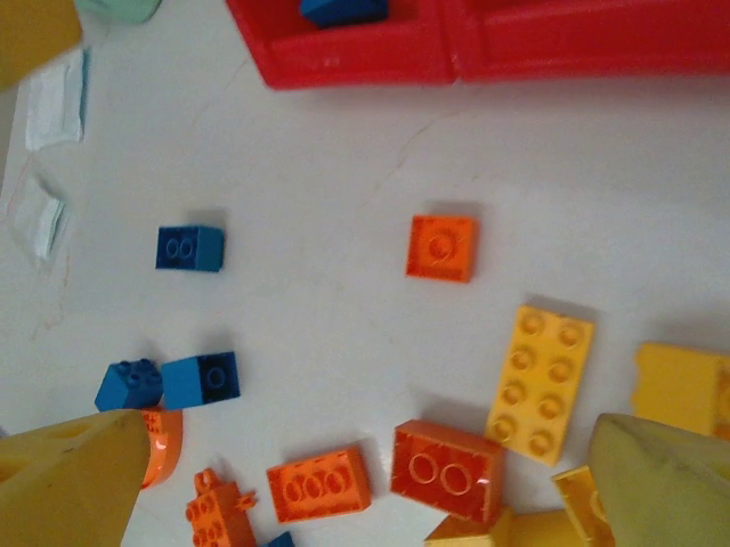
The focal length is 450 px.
<question>What should the robot do to move the orange square at [441, 246] to where the yellow plate at [542, 382] is? Give the distances along the camera's left/right, up/down and forward/back. Measure in inches. Count right and up and forward as positive.</question>
<answer>(1.5, -2.4, -1.2)</answer>
<question>To reach the orange square in this image, which way should the upside-down orange brick at [447, 468] go vertically?</question>
<answer>up</answer>
<question>are my fingertips left of the upside-down orange brick at [447, 468]?</question>
<answer>yes</answer>
